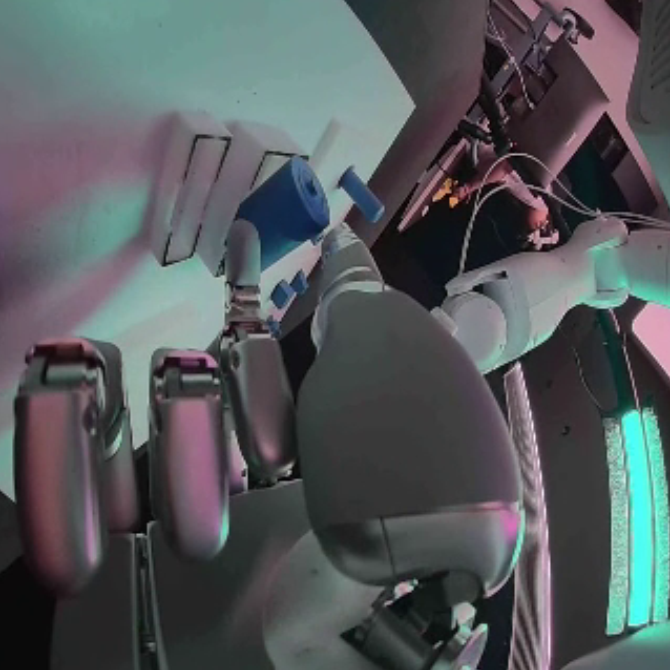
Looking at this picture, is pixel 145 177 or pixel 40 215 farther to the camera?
pixel 145 177

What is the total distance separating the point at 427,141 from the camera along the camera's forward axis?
43.7cm

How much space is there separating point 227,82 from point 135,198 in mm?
51

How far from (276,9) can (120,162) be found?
74mm

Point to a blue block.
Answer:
(282,208)

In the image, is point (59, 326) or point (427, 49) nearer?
point (59, 326)

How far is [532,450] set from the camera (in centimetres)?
226.0

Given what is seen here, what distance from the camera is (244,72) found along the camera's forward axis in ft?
0.290

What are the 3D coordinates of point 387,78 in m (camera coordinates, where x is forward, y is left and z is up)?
(0.180, -0.045, 0.154)

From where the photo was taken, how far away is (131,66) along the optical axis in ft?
0.171

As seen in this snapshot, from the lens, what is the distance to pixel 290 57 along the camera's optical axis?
3.97 inches

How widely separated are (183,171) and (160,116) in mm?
18

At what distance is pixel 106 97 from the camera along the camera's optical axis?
5.2cm

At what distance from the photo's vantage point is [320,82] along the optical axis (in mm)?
128

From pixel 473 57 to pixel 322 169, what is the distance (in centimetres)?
34.4

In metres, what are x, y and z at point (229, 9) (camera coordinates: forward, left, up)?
(0.064, 0.031, 0.086)

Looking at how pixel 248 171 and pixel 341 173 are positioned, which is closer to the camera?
pixel 248 171

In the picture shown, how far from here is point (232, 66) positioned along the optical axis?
3.22 inches
